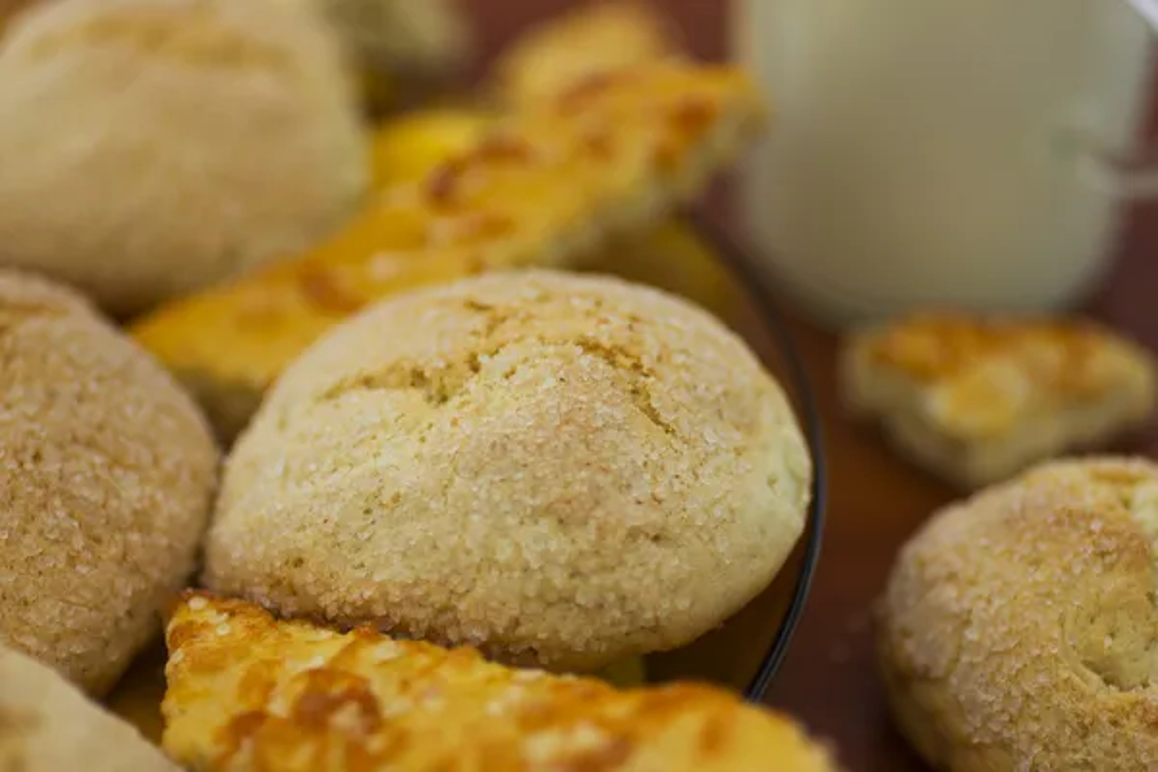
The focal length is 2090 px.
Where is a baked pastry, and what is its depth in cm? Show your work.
Position in the image: (469, 220)
Edge pixels: (168, 365), (753, 87)
Apparent span = √((753 - 168)² + (365 - 87)²) = 648 px
Physical span ≈ 9.4 cm
Distance = focal length · physical span / apparent span = 2090 · 9.4 / 648 = 30.3 cm
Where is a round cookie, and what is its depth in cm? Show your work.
Position in the image: (518, 475)
Edge pixels: (222, 487), (807, 458)
Apparent span = √((807 - 222)² + (487 - 458)²) = 586 px
Physical span ≈ 6.6 cm
Distance = focal length · physical span / apparent span = 2090 · 6.6 / 586 = 23.5 cm
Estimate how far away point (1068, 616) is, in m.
0.24
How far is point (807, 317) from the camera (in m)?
0.36
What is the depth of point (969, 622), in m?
0.25
